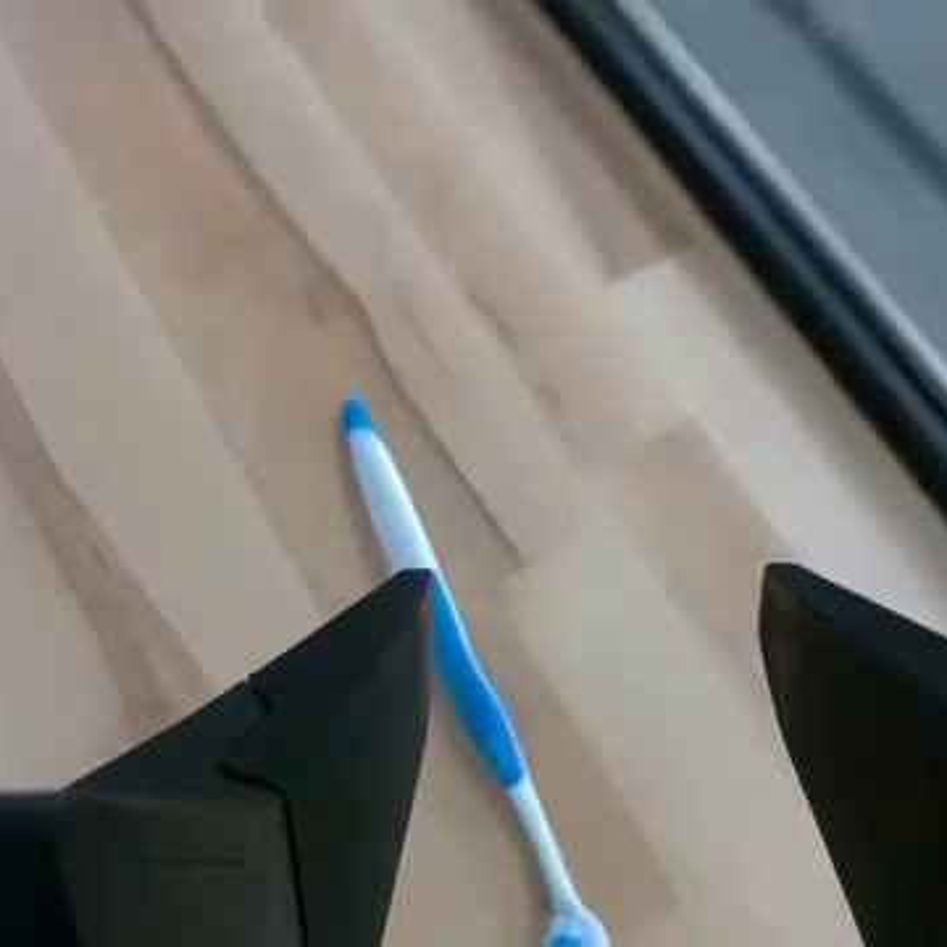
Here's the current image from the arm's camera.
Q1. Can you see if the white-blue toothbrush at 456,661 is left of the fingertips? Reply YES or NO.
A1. YES

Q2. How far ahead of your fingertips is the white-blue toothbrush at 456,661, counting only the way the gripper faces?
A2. 10.3 cm

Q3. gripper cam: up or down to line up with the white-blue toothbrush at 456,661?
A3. Down

